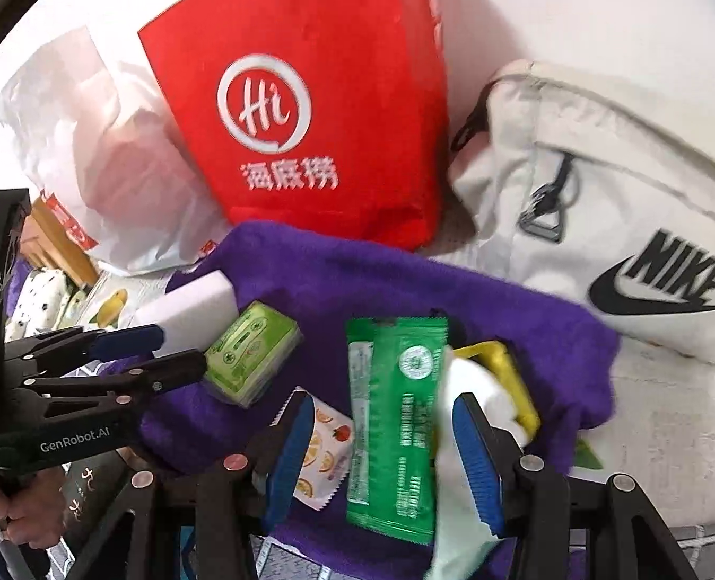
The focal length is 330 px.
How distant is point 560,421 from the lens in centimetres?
15.3

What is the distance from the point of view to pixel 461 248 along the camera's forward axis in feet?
0.979

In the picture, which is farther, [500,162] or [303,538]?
[500,162]

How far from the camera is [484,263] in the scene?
0.833ft

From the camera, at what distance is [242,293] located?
301mm

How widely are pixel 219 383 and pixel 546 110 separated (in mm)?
295

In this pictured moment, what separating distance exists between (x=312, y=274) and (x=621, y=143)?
0.877 ft

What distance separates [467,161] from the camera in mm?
237

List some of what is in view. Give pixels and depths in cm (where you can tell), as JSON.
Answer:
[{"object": "white foam block", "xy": [191, 311], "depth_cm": 22.1}, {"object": "red paper bag", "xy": [313, 105], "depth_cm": 20.1}, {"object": "green sachet", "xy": [398, 422], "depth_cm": 15.8}, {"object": "white plastic bag", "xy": [95, 157]}, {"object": "small fruit-print sachet", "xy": [323, 454], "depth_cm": 18.9}, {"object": "beige Nike bag", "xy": [630, 210], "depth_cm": 14.9}]

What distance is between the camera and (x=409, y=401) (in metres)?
0.157

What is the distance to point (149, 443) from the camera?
177 mm

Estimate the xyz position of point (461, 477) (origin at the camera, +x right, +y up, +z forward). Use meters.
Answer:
(0.046, -0.085, 0.125)

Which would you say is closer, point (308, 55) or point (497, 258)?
point (308, 55)

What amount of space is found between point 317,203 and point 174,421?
8.47 inches

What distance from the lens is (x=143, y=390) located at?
12.6 cm

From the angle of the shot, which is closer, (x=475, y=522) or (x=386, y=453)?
(x=475, y=522)

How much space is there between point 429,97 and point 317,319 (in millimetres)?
194

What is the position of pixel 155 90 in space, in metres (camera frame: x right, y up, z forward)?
(-0.281, 0.278, 0.322)
